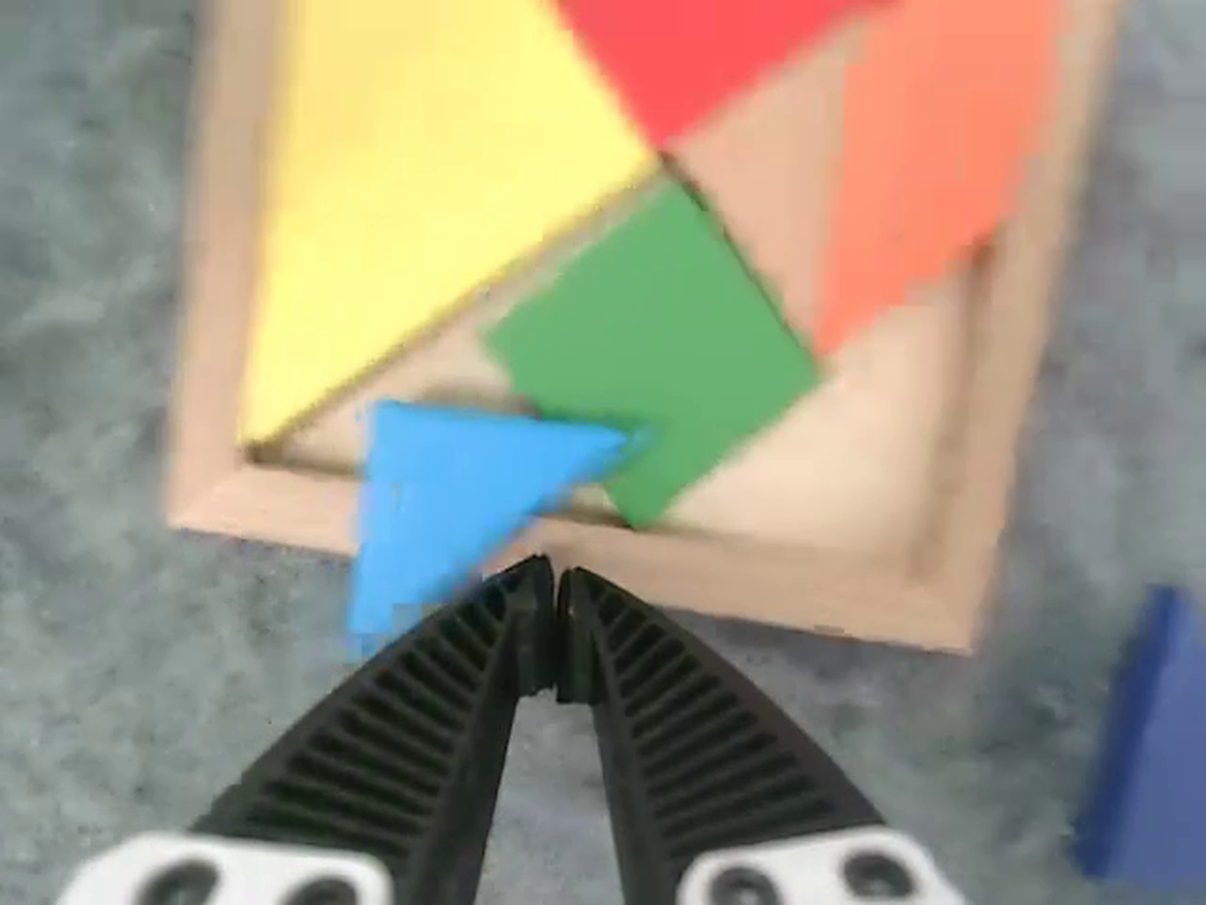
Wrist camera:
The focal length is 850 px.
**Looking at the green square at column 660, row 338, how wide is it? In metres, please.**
0.034 metres.

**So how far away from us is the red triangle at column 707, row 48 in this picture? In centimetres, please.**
12.3 centimetres.

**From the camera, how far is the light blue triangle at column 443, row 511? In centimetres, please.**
12.3 centimetres.

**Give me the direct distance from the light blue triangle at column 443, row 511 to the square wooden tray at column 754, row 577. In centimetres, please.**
4.9 centimetres.

